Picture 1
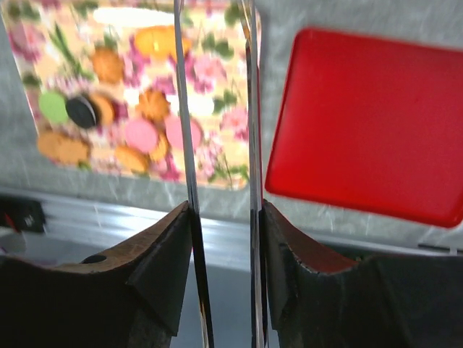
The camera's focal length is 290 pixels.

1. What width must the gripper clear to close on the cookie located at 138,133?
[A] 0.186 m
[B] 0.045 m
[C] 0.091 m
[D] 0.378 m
[B]
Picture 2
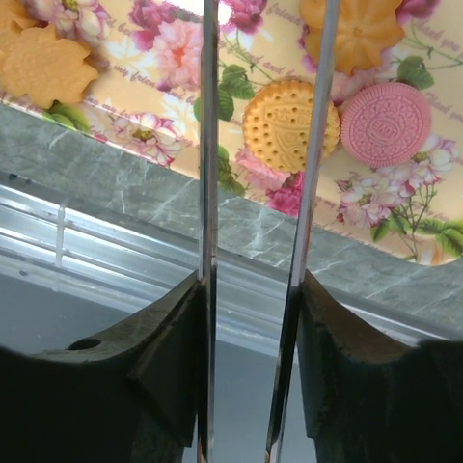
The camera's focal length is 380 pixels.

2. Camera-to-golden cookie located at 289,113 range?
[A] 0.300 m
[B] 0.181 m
[B]
